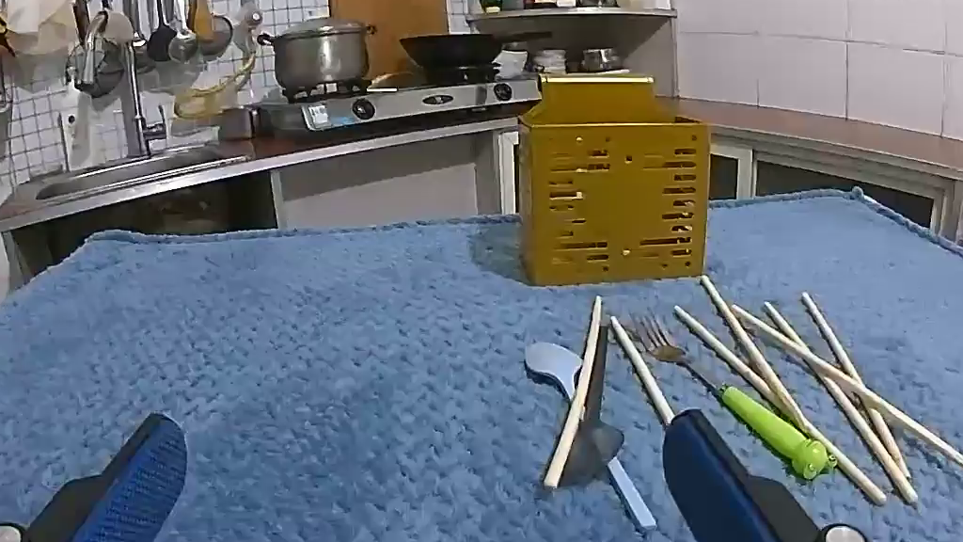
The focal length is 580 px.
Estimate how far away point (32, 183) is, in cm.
131.1
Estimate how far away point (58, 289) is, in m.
0.509
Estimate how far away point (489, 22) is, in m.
2.008
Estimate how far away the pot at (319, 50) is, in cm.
147.2
